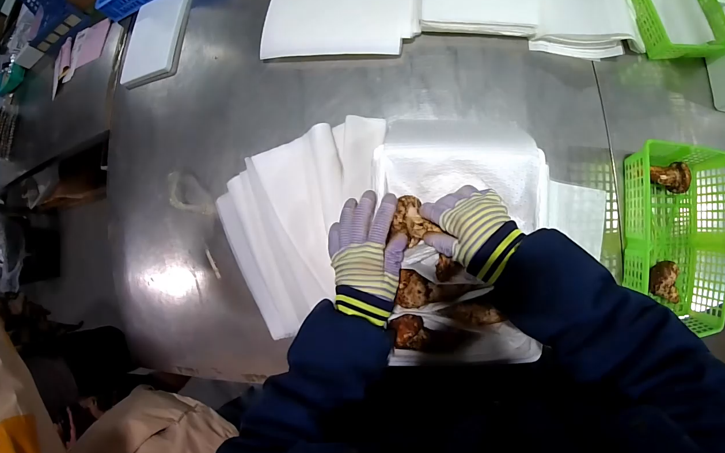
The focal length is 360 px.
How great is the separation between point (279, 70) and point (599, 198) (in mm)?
614

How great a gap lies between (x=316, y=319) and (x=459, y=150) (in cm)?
27.0

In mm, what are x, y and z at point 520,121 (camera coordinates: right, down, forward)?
(254, -175, 522)

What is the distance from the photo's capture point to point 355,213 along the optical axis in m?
0.440

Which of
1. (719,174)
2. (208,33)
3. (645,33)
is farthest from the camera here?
(208,33)

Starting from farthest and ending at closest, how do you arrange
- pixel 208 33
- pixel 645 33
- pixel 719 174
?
pixel 208 33, pixel 645 33, pixel 719 174

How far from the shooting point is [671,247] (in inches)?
18.37

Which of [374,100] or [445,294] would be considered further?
[374,100]

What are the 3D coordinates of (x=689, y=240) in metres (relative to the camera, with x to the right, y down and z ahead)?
(0.609, 0.040, 0.459)

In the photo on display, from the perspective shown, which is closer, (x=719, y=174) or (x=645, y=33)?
(x=719, y=174)

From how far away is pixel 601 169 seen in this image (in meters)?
0.503

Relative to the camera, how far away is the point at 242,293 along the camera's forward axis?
2.002 ft

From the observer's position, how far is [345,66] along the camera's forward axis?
575 millimetres

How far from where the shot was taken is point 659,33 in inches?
15.62

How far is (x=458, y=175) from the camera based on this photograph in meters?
0.441

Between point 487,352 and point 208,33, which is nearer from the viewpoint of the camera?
point 487,352

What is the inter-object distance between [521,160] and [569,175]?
0.174 m

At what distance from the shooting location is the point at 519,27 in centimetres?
48.8

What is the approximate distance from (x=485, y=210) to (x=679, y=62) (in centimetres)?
60.9

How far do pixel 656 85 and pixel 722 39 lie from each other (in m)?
0.209

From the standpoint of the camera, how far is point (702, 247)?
0.430 metres

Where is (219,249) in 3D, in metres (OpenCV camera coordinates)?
(-0.270, 0.045, 0.622)

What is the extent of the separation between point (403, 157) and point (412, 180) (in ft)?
0.110
